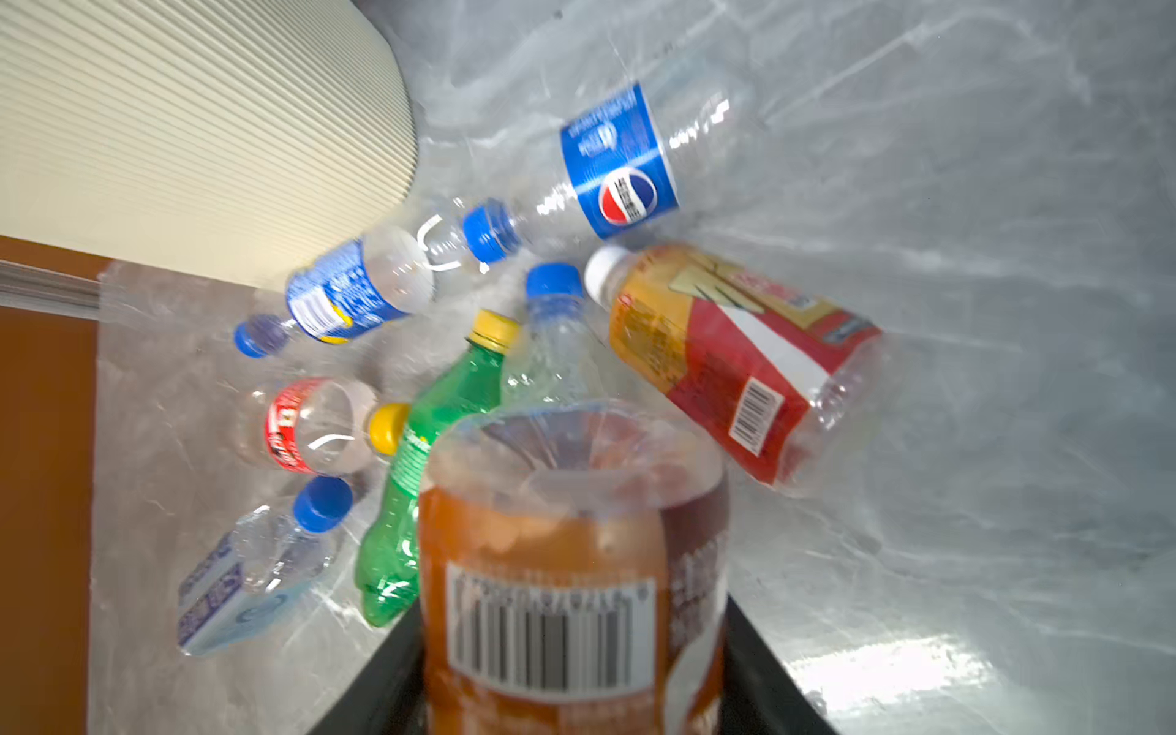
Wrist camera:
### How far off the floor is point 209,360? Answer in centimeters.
0.0

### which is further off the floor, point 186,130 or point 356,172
point 186,130

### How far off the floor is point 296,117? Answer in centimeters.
8.9

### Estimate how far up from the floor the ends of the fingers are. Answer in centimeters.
12.3

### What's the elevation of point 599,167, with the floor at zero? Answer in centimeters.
5.5

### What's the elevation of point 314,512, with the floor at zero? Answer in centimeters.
4.0

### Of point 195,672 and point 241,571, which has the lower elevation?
point 195,672

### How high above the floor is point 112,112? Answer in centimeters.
15.4

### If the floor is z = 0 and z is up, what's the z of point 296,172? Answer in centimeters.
7.5

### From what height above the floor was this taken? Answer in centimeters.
21.3

